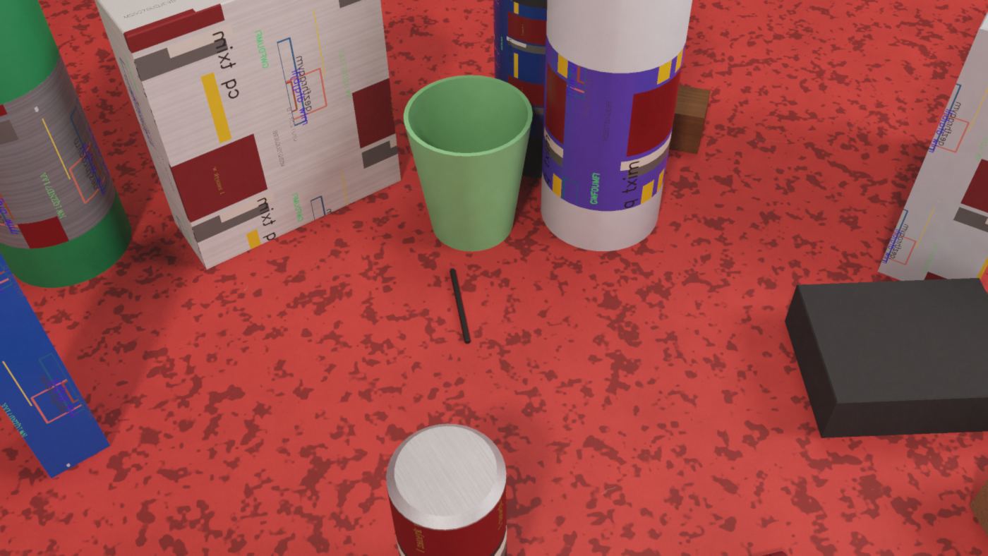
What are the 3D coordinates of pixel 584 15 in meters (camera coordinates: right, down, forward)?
(0.052, -0.152, 0.558)

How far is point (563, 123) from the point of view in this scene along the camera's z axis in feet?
2.05

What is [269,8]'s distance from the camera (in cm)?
58.5

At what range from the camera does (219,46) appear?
1.906 feet

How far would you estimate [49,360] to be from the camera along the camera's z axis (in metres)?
0.52

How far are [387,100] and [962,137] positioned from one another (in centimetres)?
37.6

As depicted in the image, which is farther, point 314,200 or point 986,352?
point 314,200

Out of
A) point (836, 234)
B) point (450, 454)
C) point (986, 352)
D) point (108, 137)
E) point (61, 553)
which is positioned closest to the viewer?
point (450, 454)

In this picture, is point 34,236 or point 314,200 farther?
point 314,200

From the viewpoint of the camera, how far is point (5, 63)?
554 mm

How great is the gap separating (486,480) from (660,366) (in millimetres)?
236

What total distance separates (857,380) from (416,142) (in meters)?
0.31

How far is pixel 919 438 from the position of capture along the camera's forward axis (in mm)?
586

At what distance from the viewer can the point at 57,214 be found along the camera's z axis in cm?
63.4

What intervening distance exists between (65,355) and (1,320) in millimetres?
159

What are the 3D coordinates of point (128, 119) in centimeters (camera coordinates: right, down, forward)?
(-30.4, -13.2, 80.3)

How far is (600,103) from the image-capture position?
598 millimetres
